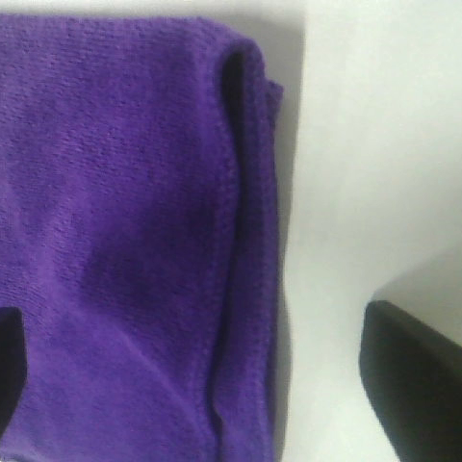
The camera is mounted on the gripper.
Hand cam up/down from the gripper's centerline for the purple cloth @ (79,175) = up
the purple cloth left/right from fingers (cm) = left 3
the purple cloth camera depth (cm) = 12
